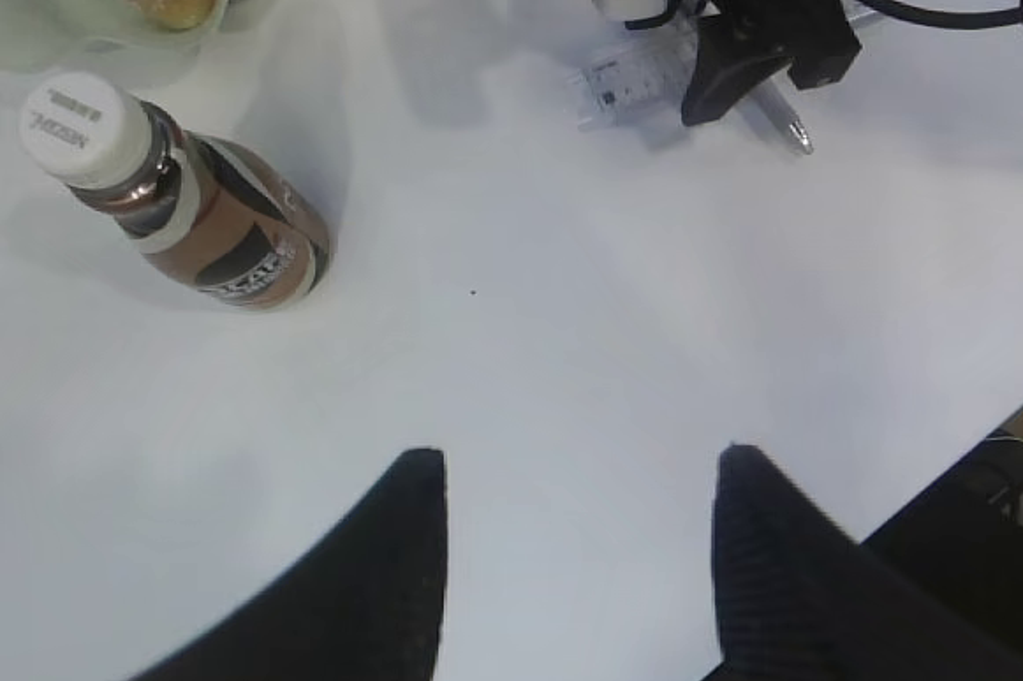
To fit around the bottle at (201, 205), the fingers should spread 0.048 meters.
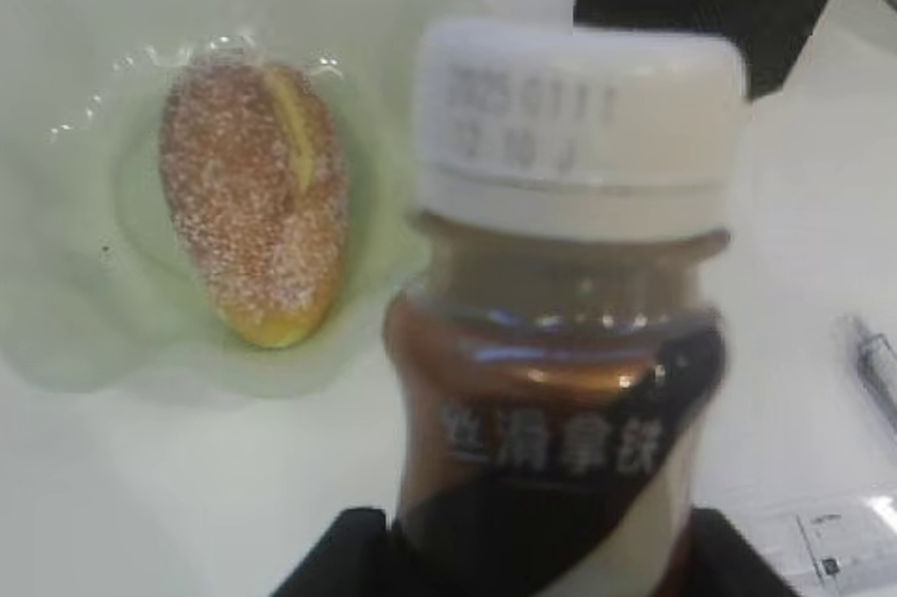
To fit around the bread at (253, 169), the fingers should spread 0.058 meters.
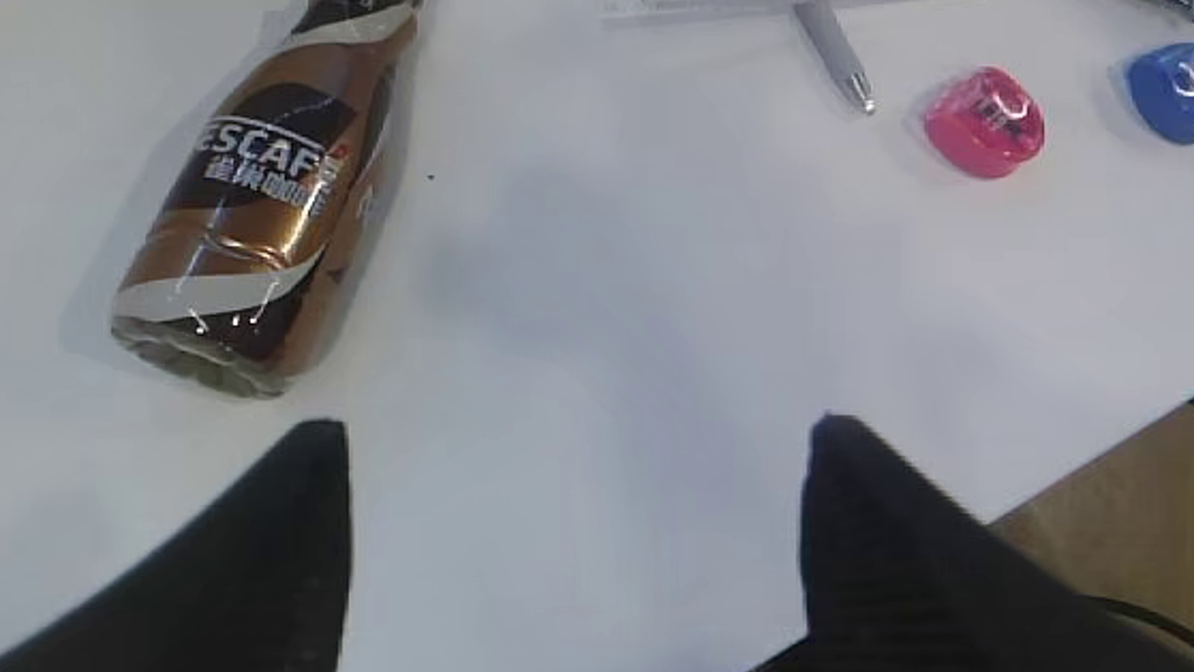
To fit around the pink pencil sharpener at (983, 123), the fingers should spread 0.038 meters.
